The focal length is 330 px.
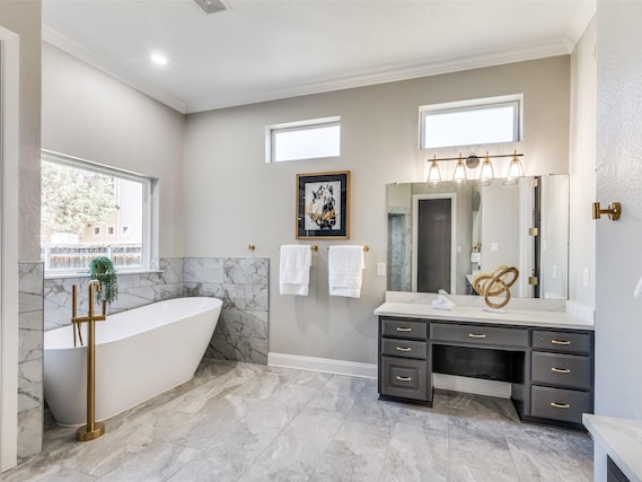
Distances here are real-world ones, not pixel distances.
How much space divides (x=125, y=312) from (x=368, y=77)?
3127 millimetres

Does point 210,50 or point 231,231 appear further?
point 231,231

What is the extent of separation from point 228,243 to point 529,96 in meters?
3.12

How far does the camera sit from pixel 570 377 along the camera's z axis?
2.06 metres

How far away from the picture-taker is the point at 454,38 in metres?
2.46

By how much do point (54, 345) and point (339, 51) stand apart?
10.2 ft

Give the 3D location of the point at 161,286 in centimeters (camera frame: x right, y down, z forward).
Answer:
(-168, 48, 354)

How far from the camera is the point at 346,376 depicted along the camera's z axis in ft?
10.1

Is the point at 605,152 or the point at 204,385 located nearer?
the point at 605,152

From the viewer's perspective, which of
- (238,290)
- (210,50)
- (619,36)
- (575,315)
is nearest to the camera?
(619,36)

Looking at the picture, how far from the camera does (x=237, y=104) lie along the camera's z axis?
11.7ft

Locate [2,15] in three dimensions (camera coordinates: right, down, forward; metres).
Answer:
(-1.69, -1.20, 1.82)

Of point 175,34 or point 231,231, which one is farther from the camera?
point 231,231

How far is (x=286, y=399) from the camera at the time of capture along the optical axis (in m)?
2.64

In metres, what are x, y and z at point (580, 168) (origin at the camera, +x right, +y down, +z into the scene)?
(1.88, -0.52, 2.28)

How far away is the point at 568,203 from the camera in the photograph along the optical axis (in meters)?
2.46

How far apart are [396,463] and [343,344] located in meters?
1.36

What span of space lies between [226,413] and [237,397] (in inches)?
10.0

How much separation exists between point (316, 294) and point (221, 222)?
1.33 meters

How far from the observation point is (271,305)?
135 inches

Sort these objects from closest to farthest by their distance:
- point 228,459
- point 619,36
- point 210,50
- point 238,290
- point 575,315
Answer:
point 619,36 → point 228,459 → point 575,315 → point 210,50 → point 238,290

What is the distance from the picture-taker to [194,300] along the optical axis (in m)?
3.54

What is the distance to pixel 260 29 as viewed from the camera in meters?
2.43
